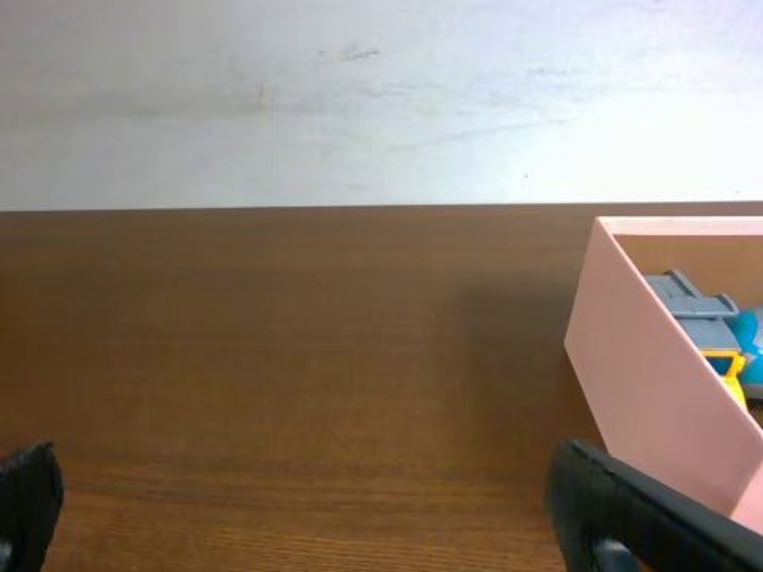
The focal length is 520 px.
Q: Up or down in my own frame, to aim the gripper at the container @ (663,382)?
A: Move down.
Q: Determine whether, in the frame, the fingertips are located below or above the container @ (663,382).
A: In the frame, the fingertips are below the container @ (663,382).
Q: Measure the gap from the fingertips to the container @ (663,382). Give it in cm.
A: 21.1 centimeters from the fingertips.
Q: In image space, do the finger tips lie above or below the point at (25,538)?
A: In the picture, the finger tips are above the point at (25,538).
